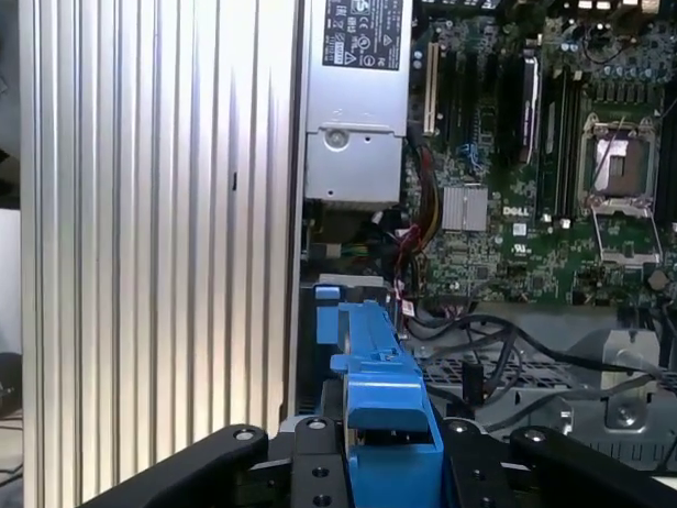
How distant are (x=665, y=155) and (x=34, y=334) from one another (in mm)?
690

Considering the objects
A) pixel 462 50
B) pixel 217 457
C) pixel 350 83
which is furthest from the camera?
pixel 462 50

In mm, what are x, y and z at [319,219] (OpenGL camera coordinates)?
(-15, 26, -334)

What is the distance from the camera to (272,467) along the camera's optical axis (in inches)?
3.90

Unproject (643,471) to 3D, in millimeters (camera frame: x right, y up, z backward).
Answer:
(262, -187, -366)

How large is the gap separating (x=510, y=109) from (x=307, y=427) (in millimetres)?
391

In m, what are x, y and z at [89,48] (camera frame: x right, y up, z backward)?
(-0.255, 0.210, -0.446)

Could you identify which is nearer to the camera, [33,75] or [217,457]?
[217,457]

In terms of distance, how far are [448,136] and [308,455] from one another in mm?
392

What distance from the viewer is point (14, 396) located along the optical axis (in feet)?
1.66

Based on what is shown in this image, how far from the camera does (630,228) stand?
44.4 centimetres

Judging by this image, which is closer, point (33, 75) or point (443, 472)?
point (443, 472)

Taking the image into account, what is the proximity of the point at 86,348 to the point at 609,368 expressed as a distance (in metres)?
0.51

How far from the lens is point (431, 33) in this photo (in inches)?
17.07

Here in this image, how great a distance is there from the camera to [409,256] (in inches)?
15.46

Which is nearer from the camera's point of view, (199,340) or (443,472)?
(443,472)

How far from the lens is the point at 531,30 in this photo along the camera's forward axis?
1.245ft

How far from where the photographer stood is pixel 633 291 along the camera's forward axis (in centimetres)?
44.7

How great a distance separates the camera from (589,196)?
437 mm

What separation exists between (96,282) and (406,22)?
39.5 centimetres

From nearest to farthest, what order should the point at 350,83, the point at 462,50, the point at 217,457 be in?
the point at 217,457 → the point at 350,83 → the point at 462,50

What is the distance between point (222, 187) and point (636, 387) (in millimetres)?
411

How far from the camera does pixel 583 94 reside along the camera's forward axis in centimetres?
43.8
